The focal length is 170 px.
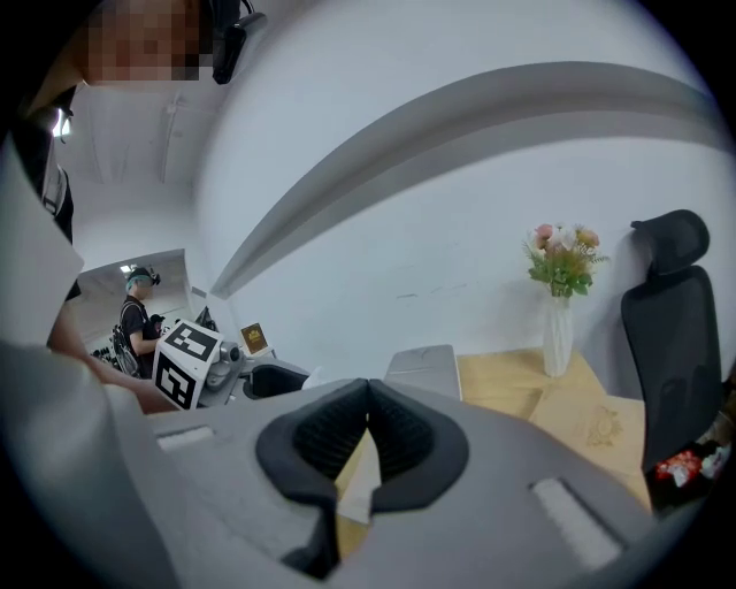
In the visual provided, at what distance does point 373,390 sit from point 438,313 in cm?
54.8

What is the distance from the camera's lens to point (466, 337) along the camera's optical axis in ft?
1.812

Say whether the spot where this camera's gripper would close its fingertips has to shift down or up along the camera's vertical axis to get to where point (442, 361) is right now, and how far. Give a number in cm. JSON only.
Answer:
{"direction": "down", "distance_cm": 14.4}

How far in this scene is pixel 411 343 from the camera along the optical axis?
0.667 metres

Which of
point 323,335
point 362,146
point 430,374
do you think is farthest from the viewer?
point 323,335

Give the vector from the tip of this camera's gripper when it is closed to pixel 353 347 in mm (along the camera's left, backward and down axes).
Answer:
(63, -718, 217)

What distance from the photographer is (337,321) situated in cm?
83.6

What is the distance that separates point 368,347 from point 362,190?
2.214 feet

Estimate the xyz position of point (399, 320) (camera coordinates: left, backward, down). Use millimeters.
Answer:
(-125, -670, 108)

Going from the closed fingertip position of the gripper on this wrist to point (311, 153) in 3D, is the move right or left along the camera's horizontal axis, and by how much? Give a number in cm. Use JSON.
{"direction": "left", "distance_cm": 19.2}

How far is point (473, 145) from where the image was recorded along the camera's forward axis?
1.303ft

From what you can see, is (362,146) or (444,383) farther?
(362,146)

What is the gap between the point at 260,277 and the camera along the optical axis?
113.2 centimetres

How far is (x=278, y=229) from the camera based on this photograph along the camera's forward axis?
89.3 cm

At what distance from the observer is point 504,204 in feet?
1.333

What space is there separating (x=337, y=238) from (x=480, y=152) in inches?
24.34

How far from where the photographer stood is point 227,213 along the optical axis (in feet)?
3.083

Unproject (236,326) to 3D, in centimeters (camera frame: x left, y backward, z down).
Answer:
(150.1, -168.5, 38.0)

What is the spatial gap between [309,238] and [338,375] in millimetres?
765

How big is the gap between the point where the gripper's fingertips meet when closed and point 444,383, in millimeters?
368

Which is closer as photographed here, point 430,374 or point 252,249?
point 430,374

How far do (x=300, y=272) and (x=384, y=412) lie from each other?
2.963 ft

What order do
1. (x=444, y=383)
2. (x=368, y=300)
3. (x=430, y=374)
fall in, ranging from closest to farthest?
(x=444, y=383) → (x=430, y=374) → (x=368, y=300)

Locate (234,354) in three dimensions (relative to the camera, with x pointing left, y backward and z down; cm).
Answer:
(17.6, -18.8, 8.2)

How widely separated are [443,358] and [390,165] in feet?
2.216

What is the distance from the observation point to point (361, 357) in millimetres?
813

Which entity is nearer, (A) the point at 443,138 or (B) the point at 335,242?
(A) the point at 443,138
